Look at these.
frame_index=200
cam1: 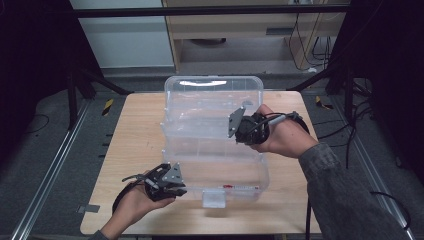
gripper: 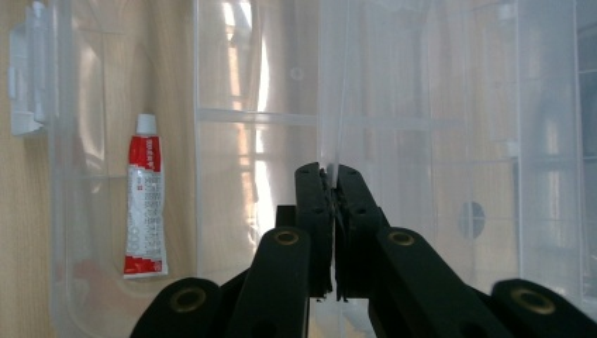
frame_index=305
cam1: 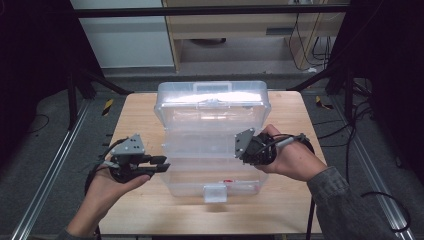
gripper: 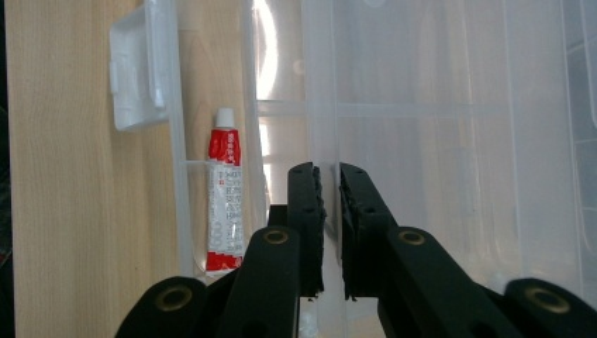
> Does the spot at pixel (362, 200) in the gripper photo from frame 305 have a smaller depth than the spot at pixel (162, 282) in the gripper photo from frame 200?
yes
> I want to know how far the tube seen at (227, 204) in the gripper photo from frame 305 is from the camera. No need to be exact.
about 241 mm
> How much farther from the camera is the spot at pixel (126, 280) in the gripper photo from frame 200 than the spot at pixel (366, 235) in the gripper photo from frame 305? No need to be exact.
178 mm
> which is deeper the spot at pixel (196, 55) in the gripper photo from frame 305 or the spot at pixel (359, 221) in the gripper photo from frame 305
the spot at pixel (196, 55) in the gripper photo from frame 305
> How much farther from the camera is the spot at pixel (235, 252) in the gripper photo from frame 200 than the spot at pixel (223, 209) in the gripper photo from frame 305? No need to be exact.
50 mm
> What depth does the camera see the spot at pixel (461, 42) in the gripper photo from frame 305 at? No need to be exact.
about 221 mm
